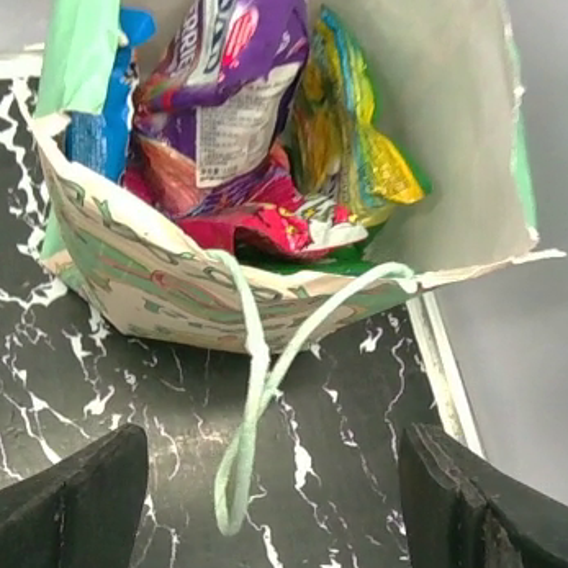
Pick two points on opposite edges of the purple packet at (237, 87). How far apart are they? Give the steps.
Actual size ≈ 6.2 cm
Opposite edges: (167, 47), (286, 116)
Size in pixels = √((286 - 167)² + (116 - 47)²) = 138 px
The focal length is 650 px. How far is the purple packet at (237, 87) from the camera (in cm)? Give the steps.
Distance = focal length · actual size / size in pixels = 650 · 6.2 / 138 = 29.2 cm
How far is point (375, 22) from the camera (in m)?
0.31
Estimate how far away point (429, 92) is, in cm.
29.1
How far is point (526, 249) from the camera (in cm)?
23.7
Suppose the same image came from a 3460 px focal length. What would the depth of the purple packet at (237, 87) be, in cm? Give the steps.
Distance = focal length · actual size / size in pixels = 3460 · 6.2 / 138 = 155.4 cm
